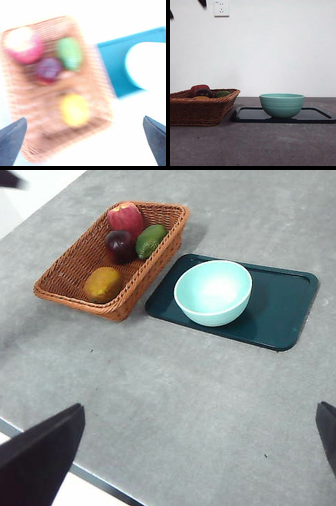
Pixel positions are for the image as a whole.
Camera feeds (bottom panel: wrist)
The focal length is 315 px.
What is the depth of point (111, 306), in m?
0.49
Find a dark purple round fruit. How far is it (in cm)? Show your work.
Location: (119, 243)
Opposite edges: (110, 252), (133, 239)
Span in the image = √((133 - 110)² + (252 - 239)²) = 26 px
Real span ≈ 5.0 cm
Depth = focal length × real span / span in the image = 315 × 5.0 / 26 = 60.6 cm
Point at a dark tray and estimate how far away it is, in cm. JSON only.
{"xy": [278, 309], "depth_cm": 49.8}
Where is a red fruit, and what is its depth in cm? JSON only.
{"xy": [124, 218], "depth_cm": 62.4}
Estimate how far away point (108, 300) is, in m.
0.56
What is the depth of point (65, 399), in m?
0.47
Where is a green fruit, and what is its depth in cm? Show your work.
Location: (150, 240)
Opposite edges: (137, 254), (161, 225)
Span in the image = √((161 - 137)² + (254 - 225)²) = 38 px
Real span ≈ 7.4 cm
Depth = focal length × real span / span in the image = 315 × 7.4 / 38 = 61.3 cm
